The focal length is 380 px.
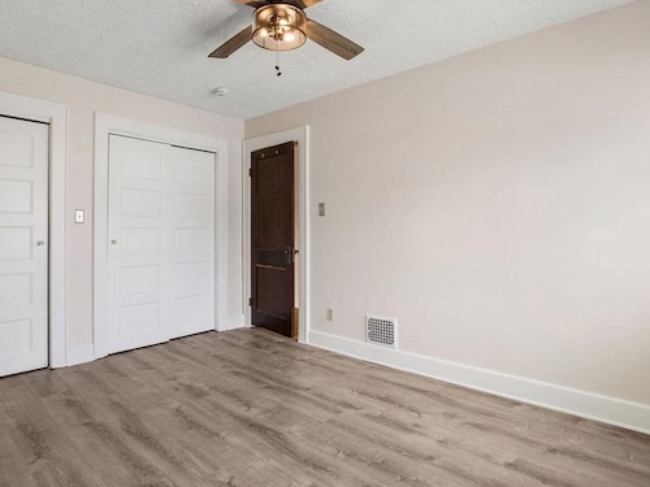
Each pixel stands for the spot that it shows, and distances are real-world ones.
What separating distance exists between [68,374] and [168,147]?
7.68ft

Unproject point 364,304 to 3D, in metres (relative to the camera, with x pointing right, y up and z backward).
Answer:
(0.35, -0.57, -3.57)

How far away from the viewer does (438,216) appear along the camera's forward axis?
3.12 m

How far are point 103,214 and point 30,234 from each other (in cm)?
58

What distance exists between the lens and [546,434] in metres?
2.34

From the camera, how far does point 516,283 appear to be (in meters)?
2.80

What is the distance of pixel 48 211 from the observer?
9.86 feet

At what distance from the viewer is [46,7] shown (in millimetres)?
2101

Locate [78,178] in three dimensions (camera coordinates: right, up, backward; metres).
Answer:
(-2.20, 0.58, -3.14)

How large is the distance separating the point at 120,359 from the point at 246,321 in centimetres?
157

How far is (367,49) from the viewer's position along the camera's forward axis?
111 inches

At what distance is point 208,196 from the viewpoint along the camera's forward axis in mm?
4257

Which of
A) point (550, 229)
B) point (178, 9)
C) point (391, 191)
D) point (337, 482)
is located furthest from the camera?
point (391, 191)

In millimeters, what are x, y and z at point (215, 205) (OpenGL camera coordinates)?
(-1307, 445, -4317)

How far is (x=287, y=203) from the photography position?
4.07m

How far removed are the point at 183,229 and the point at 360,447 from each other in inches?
114

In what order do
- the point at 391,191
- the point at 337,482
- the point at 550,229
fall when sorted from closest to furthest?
the point at 337,482 → the point at 550,229 → the point at 391,191

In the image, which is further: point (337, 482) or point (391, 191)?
point (391, 191)

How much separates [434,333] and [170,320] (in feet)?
8.75

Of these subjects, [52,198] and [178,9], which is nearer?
[178,9]

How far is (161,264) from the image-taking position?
12.6 ft

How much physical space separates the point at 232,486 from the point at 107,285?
2.41 metres

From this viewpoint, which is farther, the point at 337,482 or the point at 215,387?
the point at 215,387
